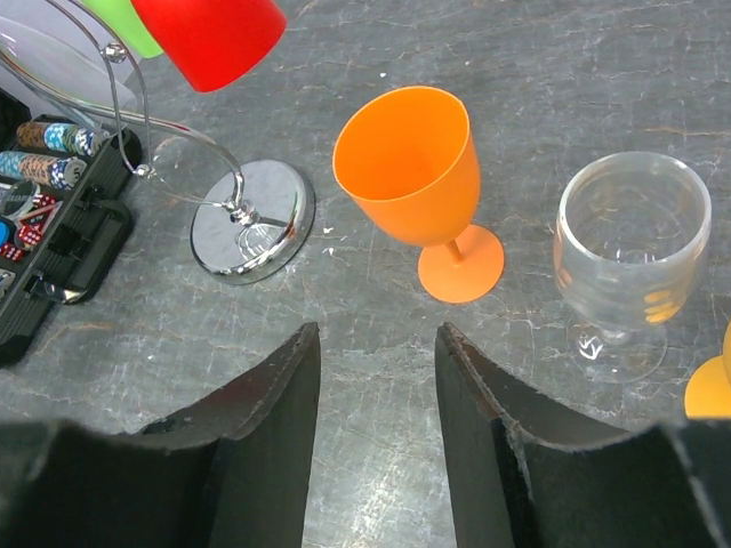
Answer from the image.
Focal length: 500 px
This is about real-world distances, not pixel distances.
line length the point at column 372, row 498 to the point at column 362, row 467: 0.9 in.
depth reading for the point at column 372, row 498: 14.5 in.
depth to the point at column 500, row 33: 20.4 in.
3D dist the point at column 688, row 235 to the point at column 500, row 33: 15.6 in.
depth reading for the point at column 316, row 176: 21.0 in.
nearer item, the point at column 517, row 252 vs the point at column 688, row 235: The point at column 688, row 235.
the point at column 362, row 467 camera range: 15.0 in.
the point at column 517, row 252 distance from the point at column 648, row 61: 8.6 in.
